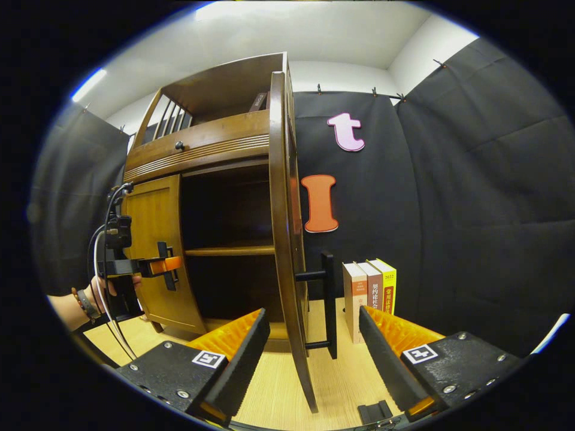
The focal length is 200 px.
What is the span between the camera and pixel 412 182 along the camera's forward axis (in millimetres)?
890

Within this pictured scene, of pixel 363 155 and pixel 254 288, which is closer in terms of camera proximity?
pixel 254 288

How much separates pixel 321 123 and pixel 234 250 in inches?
36.74

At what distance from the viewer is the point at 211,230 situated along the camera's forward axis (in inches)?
30.27

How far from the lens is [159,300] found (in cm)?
46.8

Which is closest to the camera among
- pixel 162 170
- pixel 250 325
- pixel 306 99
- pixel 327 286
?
pixel 250 325

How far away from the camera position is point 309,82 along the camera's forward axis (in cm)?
104.1

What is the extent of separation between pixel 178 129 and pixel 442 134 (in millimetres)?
1407

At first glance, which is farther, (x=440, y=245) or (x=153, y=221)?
(x=440, y=245)

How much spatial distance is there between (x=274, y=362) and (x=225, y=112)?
1257 mm

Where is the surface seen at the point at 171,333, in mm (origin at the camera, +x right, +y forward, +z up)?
(-488, 513, -519)

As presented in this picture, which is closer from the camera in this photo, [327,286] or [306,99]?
[327,286]

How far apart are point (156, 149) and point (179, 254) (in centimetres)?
38.7

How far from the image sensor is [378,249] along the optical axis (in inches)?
35.31

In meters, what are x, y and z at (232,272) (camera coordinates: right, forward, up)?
(-0.245, 0.774, -0.276)

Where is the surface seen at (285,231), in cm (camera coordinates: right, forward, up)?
(-0.1, 12.7, -1.2)

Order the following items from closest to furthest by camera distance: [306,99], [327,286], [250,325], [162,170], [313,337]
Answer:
[250,325], [327,286], [162,170], [313,337], [306,99]

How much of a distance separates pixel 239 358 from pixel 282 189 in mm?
122

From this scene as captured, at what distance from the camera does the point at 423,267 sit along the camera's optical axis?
839 millimetres

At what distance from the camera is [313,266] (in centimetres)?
92.8

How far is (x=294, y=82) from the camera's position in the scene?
1053 mm

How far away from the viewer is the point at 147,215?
18.67 inches

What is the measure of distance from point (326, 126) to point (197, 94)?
738 mm
